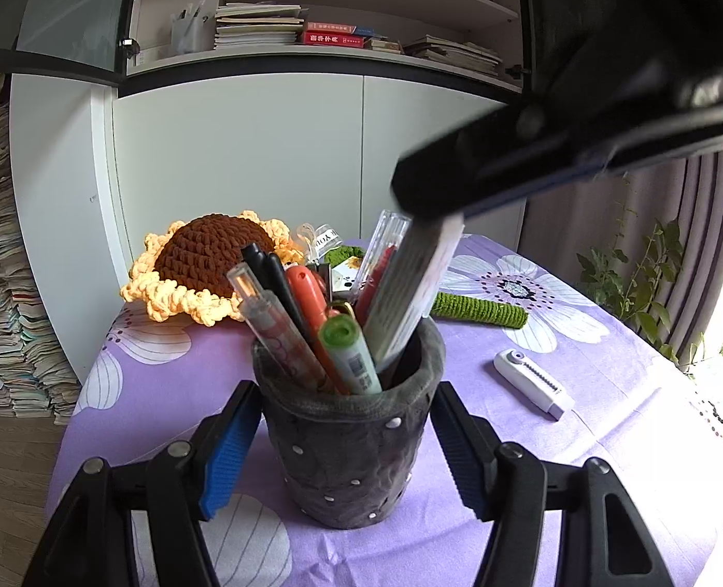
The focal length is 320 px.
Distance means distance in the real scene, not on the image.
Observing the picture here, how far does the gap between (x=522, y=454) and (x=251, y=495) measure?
0.138 metres

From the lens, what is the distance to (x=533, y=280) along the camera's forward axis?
15.76 inches

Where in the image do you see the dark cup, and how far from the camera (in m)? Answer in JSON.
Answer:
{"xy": [348, 434], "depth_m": 0.086}

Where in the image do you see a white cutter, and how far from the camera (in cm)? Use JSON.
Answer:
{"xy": [530, 382], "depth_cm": 20.6}

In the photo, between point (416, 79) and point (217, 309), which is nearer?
point (217, 309)

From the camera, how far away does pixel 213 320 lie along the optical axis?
234 millimetres

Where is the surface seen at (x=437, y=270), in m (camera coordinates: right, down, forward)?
(0.020, -0.006, 0.083)

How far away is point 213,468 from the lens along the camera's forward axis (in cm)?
6.7

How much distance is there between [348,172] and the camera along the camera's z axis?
641 mm

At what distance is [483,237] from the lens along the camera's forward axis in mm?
551

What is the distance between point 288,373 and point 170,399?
163 millimetres

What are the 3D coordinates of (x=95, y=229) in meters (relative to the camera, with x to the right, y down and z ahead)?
(-0.499, -0.128, 0.436)

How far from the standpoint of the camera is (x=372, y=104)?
585 millimetres

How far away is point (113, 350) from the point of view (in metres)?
0.228

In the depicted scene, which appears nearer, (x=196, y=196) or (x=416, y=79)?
(x=196, y=196)

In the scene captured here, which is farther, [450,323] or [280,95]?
[280,95]

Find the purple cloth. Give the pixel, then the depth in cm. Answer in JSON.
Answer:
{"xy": [607, 434], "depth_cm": 16.8}

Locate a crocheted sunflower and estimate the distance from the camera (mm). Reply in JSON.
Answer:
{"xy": [202, 263], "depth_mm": 262}

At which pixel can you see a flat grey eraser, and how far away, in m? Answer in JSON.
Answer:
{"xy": [412, 290], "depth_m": 0.084}

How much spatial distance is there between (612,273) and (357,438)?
26.22 inches

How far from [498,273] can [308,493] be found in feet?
1.252

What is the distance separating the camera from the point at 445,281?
37.9cm
